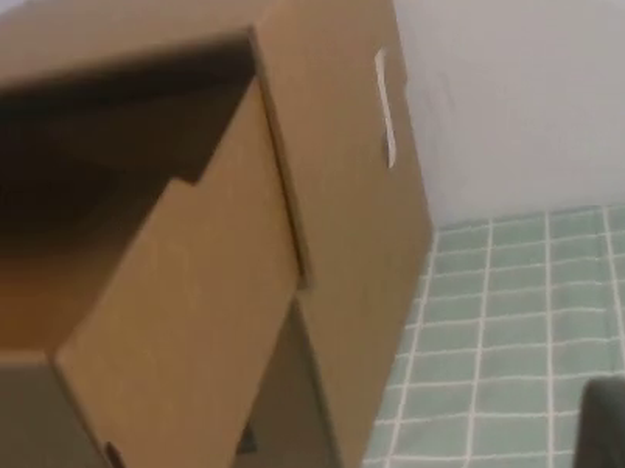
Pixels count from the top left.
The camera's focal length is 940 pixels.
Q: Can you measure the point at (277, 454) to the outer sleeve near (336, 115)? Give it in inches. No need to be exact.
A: 8 in.
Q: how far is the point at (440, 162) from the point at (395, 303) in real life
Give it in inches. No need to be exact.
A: 6 in.
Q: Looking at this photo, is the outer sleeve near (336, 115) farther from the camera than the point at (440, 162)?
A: No.
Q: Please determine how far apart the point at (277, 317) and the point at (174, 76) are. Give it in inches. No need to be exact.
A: 7 in.
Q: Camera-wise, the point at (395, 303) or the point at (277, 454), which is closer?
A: The point at (277, 454).
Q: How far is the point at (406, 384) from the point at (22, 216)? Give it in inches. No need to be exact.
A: 11 in.
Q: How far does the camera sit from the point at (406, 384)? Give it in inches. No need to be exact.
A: 23 in.
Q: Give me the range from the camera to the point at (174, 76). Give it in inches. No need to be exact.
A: 22 in.
